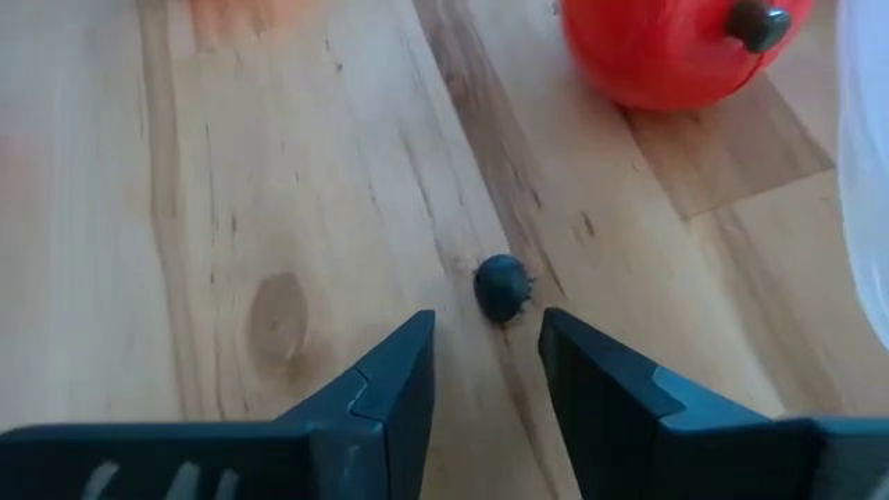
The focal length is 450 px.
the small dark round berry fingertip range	0.4 in
